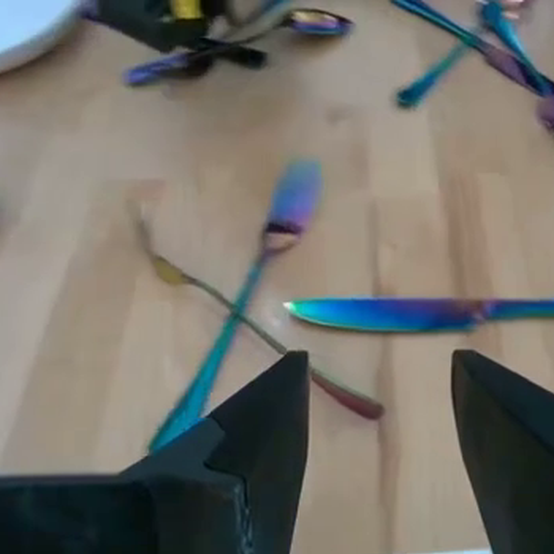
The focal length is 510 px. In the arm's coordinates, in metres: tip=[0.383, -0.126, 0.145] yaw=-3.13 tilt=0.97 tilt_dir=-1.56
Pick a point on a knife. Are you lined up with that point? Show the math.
Knife: pixel (496, 311)
Going straight down, the gripper lands at: (364, 524)
Gap right in the picture ≈ 0.076 m
Gap up in the picture ≈ 0.110 m
Picture right, in the arm's axes = (cos(yaw), sin(yaw)) = (cos(-3.13), sin(-3.13)) = (-1.000, -0.012)
Picture up, in the arm's axes = (-sin(yaw), cos(yaw)) = (0.012, -1.000)
Move = gap right * picture right + gap up * picture up = 0.076 * (-1.000, -0.012) + 0.110 * (0.012, -1.000) = (-0.075, -0.111) m
New position = tip + move = (0.383, -0.126) + (-0.075, -0.111) = (0.308, -0.237) m
Distance to move = sqrt((-0.075)^2 + (-0.111)^2) = 0.134 m
Lined up (within 0.02 m)? 0.134 >= 0.02, so no
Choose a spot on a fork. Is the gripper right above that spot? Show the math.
Fork: pixel (235, 318)
Going straight down, the gripper lands at: (364, 524)
Gap right in the picture ≈ -0.071 m
Gap up in the picture ≈ 0.108 m
Picture right, in the arm's axes = (cos(yaw), sin(yaw)) = (cos(-3.13), sin(-3.13)) = (-1.000, -0.012)
Picture up, in the arm's axes = (-sin(yaw), cos(yaw)) = (0.012, -1.000)
Move = gap right * picture right + gap up * picture up = -0.071 * (-1.000, -0.012) + 0.108 * (0.012, -1.000) = (0.072, -0.107) m
New position = tip + move = (0.383, -0.126) + (0.072, -0.107) = (0.455, -0.233) m
Distance to move = sqrt(0.072^2 + (-0.107)^2) = 0.129 m
Lined up (within 0.02 m)? 0.129 >= 0.02, so no
